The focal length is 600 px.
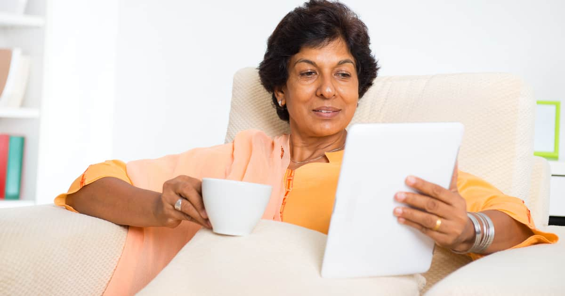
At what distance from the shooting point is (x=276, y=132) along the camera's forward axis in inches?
68.1

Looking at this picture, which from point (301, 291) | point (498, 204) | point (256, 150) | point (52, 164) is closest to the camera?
point (301, 291)

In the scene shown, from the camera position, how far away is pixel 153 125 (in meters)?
3.11

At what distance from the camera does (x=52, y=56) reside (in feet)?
8.82

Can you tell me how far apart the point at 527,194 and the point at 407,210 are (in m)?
0.60

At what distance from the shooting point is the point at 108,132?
116 inches

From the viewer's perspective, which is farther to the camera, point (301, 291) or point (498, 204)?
point (498, 204)

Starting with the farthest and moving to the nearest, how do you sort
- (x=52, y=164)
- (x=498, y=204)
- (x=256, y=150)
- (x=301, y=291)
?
1. (x=52, y=164)
2. (x=256, y=150)
3. (x=498, y=204)
4. (x=301, y=291)

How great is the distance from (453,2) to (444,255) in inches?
81.4

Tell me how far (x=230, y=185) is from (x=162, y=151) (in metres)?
2.26

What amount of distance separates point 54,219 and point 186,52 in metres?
2.00

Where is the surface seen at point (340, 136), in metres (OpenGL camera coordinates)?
(0.15, 0.03, -1.53)

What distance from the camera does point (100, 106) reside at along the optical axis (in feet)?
9.52

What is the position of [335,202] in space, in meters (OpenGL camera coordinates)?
(0.07, -0.08, -0.85)

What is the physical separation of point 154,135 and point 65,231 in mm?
1998

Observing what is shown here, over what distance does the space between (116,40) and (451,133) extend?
2.47 metres

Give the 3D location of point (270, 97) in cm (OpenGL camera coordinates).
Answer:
(-3, 15, -176)

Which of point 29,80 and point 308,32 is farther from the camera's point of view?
point 29,80

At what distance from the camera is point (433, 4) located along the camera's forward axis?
2.93 metres

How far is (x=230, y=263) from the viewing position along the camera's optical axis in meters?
0.89

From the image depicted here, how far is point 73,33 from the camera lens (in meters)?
2.76

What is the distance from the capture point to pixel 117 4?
2969 mm

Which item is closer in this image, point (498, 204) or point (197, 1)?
point (498, 204)
